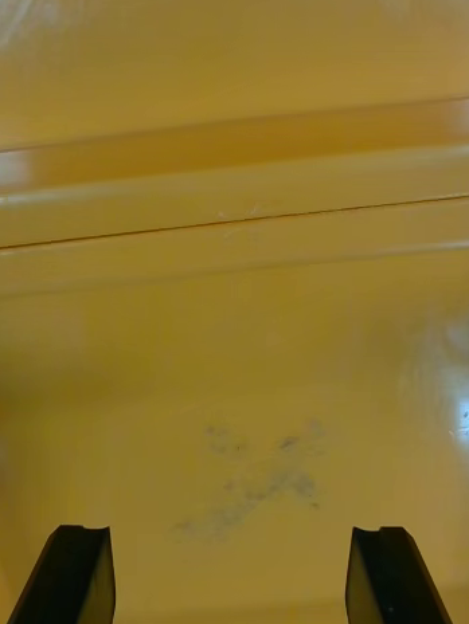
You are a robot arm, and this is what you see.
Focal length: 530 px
Relative to the camera, the yellow bin at column 245, row 368 sits at a depth of 24.1 cm.
Of the point at column 241, row 306 and the point at column 47, row 149, the one farther from the camera is the point at column 241, row 306.
The depth of the point at column 96, row 353 is 23.5 cm.
A straight line from the yellow bin at column 245, row 368 to the point at column 47, row 149 would be 12.3 cm long.
Relative to the camera, the point at column 61, row 274 sits at a depth of 15.0 cm.
